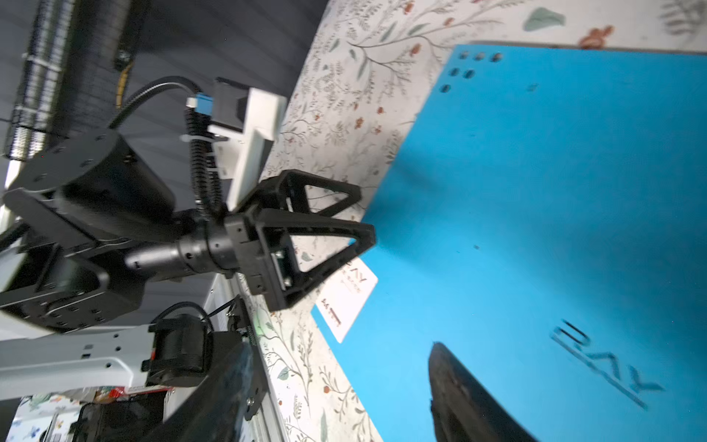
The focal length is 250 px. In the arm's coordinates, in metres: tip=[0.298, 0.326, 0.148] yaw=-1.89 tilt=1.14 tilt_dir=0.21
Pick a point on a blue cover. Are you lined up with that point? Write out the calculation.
Blue cover: at (536, 214)
Where the gripper would land if lowered vertically: (475, 346)
Error right in the picture ≈ 0.058 m
Error up in the picture ≈ 0.075 m
Picture right, in the arm's axes = (cos(yaw), sin(yaw)) = (cos(-1.89), sin(-1.89)) = (-0.314, -0.949)
Picture up, in the arm's axes = (-sin(yaw), cos(yaw)) = (0.949, -0.314)
Move = error right × picture right + error up × picture up = 0.058 × (-0.314, -0.949) + 0.075 × (0.949, -0.314) = (0.053, -0.079) m
Goal = tip + move = (0.298, 0.326) + (0.053, -0.079) = (0.351, 0.247) m
Length of the move = √(0.053² + (-0.079)²) = 0.095 m
Lined up (within 0.02 m)? 0.095 ≥ 0.02, so no
